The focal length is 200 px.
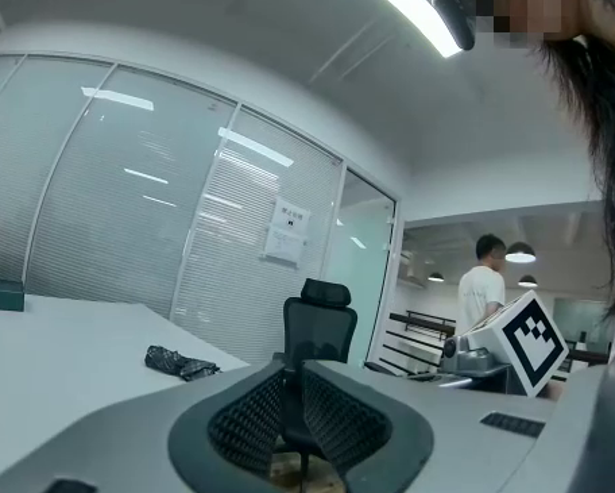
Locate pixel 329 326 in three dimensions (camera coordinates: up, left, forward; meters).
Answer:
(-0.517, -0.151, 1.264)

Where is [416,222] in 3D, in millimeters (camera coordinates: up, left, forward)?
(318, -1362, 2426)

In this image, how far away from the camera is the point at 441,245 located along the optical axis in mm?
3521

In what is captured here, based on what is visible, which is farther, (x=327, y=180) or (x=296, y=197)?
(x=327, y=180)

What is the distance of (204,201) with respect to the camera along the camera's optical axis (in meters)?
1.251

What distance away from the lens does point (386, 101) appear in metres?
2.414

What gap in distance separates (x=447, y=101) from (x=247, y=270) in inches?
121.66

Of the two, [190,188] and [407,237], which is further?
[407,237]

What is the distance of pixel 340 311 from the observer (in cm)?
131.6

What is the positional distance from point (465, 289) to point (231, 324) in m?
1.925

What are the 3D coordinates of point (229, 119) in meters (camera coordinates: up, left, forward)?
(0.980, 0.570, 1.366)

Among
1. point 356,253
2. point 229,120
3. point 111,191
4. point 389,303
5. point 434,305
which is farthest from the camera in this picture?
point 434,305

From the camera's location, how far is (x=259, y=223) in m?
1.463

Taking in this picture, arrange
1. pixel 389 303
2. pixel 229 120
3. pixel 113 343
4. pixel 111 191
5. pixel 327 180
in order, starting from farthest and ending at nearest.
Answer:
pixel 389 303 → pixel 327 180 → pixel 229 120 → pixel 111 191 → pixel 113 343

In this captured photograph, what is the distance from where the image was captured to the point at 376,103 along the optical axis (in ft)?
7.755

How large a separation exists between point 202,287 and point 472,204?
2.705 m

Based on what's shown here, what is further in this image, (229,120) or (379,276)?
(379,276)

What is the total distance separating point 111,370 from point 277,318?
122.6 cm

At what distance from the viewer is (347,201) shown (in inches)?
79.46

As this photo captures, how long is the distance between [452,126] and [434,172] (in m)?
0.804

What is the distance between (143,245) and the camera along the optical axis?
1.024m

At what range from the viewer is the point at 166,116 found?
43.49 inches

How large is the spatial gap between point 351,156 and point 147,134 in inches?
71.28
